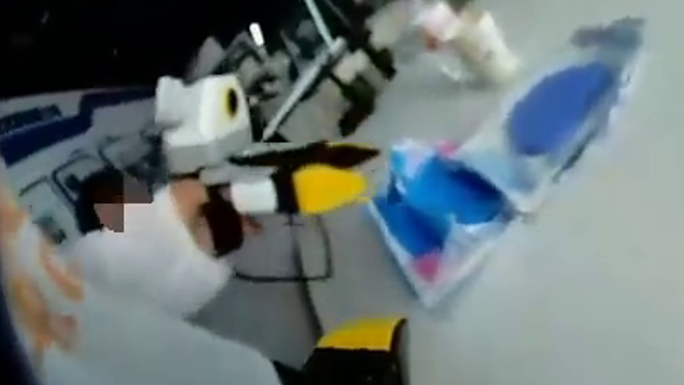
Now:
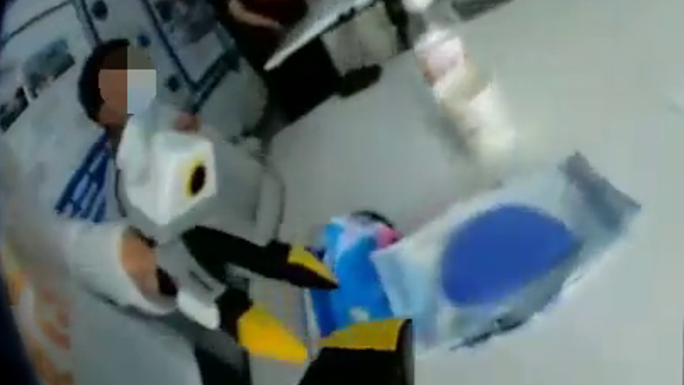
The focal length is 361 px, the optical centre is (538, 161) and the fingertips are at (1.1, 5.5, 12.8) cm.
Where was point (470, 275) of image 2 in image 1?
[541, 126]
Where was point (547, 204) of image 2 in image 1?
[576, 61]
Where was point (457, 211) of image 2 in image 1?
[504, 103]
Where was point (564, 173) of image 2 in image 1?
[576, 44]
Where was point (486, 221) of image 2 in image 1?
[535, 92]
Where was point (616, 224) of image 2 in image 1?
[634, 42]
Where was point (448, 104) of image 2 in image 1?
[460, 40]
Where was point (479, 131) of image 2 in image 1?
[493, 53]
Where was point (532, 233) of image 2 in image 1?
[574, 79]
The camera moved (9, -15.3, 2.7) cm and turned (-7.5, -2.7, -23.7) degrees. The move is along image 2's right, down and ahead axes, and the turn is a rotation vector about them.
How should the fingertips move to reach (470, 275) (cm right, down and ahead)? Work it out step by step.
Same point in image 1: (541, 126)
Lens distortion: small
Without the rotation = (541, 126) rotated by (7.5, 2.7, 23.7) degrees = (582, 86)
Shift in y = 86 - 275 = -189 px
Pixels from centre = 86 - 161 = -75 px
Depth = (focal length * move down - pixels from centre * move ahead) / shift = (361 * (-15.3) - (-75) * 2.7) / (-189) = (-5523.3 - (-202.5)) / (-189) = -5320.8 / (-189) = 28.2 cm
Right of the camera ≈ -5.5 cm
Down from the camera ≈ 9.4 cm
From the fingertips = (right, down, depth) - fingertips = (-5.5, 9.4, 28.2) - (1.1, 5.5, 12.8) = (-6.6, 3.9, 15.4) cm
If I closed now, would that point be between the fingertips? no
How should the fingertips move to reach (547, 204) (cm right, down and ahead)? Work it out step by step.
Same point in image 1: (576, 61)
Lens distortion: small
Without the rotation = (576, 61) rotated by (7.5, 2.7, 23.7) degrees = (644, 37)
Shift in y = 37 - 204 = -167 px
Pixels from centre = 37 - 161 = -124 px
Depth = (focal length * move down - pixels from centre * move ahead) / shift = (361 * (-15.3) - (-124) * 2.7) / (-167) = (-5523.3 - (-334.8)) / (-167) = -5188.5 / (-167) = 31.1 cm
Right of the camera = (x - centre x) * depth / focal length = (547 - 538) * 31.1 / 361 = 0.8 cm
Down from the camera = (y - centre y) * depth / focal length = (204 - 161) * 31.1 / 361 = 3.7 cm
From the fingertips = (right, down, depth) - fingertips = (0.8, 3.7, 31.1) - (1.1, 5.5, 12.8) = (-0.3, -1.8, 18.3) cm
If I closed now, would that point be between the fingertips? no
